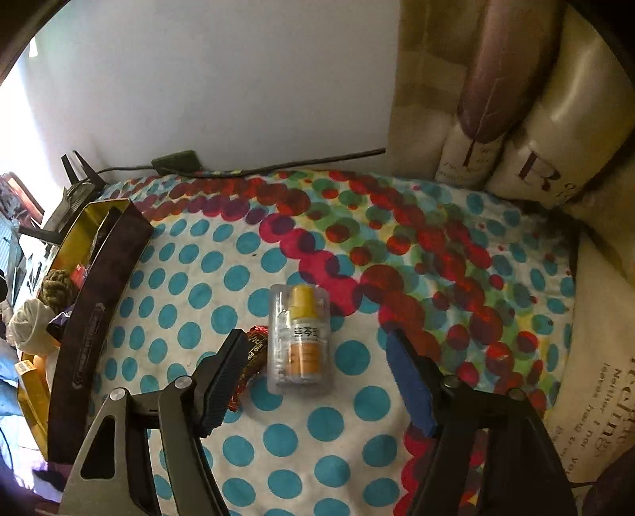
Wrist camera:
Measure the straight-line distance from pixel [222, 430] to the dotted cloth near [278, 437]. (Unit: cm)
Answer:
4.3 centimetres.
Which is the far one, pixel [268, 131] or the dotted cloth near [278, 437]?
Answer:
Pixel [268, 131].
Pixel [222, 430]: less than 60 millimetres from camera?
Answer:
No.
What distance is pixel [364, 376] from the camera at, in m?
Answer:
0.148 metres.
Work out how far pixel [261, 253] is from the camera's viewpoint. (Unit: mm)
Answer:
211 millimetres.
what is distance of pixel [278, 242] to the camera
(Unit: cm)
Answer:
21.4 centimetres.
